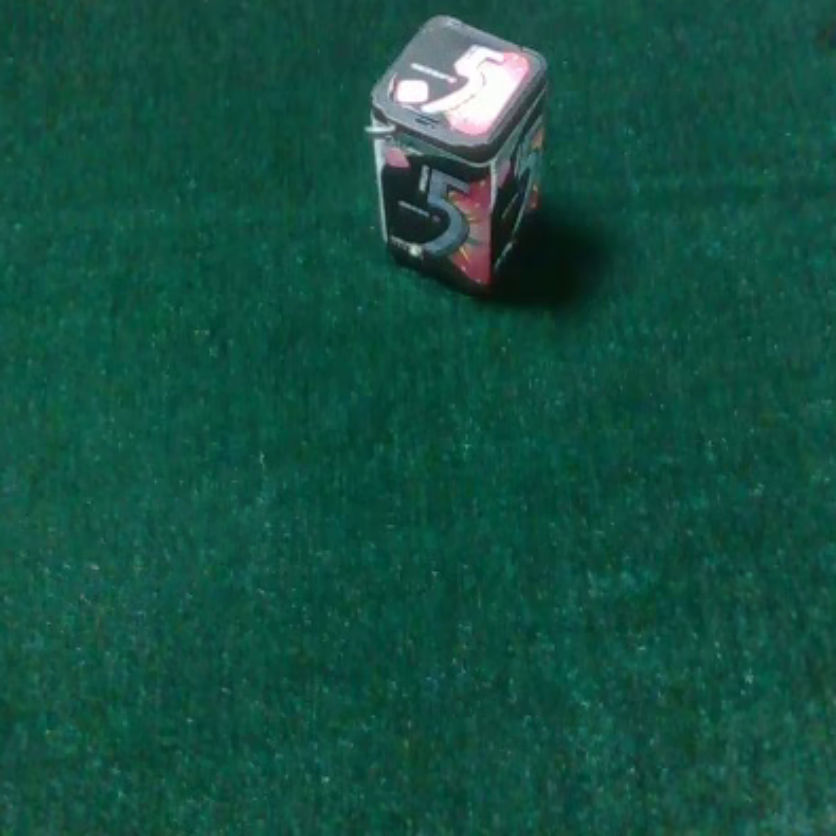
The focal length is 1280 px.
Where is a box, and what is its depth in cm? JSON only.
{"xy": [458, 106], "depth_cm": 37.6}
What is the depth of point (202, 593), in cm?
38.3
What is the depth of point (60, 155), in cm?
47.9
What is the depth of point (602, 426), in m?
0.41
